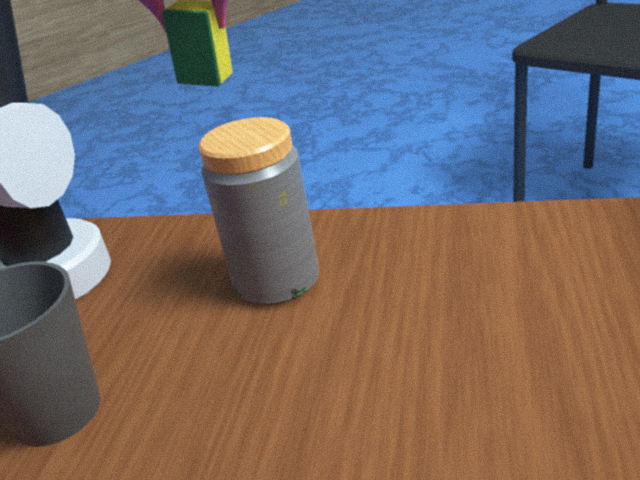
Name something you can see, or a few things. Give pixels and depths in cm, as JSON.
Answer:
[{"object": "jar", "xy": [260, 209], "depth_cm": 42.8}]

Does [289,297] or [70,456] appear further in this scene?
[289,297]

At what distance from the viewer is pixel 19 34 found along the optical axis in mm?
3153

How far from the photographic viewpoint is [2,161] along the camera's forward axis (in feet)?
1.46

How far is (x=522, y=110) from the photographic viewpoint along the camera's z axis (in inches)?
57.94

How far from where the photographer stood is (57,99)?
323.4 centimetres

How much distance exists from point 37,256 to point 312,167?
165.3 cm

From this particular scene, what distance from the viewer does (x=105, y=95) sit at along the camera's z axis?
3168 mm

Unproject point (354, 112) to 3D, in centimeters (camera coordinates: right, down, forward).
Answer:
(13.4, -49.6, 248.5)

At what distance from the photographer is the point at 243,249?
44.8 cm

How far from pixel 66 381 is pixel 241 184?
0.16m

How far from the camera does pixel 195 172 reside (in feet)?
7.34

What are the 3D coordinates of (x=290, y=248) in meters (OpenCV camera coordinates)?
(-0.021, 0.006, 0.452)

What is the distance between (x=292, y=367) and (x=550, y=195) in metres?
1.50

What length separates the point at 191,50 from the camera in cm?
72.6

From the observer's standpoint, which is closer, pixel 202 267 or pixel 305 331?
pixel 305 331

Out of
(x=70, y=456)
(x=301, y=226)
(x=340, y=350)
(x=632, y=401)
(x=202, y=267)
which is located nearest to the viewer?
(x=632, y=401)

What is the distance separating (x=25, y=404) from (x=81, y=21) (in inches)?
133.91
